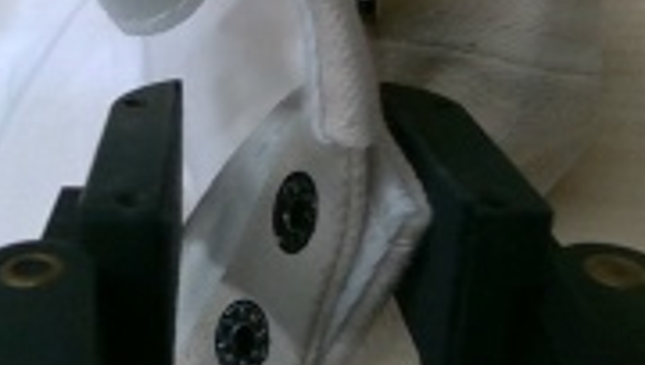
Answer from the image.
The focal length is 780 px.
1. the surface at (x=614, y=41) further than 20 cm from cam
No.
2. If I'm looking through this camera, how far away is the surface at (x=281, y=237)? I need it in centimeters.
Approx. 8.4 cm.
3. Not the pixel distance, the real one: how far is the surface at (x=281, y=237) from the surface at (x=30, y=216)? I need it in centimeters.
Approx. 13.5 cm.
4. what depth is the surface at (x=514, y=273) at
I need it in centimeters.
Approx. 7.6 cm.
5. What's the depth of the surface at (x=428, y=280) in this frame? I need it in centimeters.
Approx. 8.2 cm.
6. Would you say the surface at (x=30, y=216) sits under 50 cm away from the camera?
Yes.
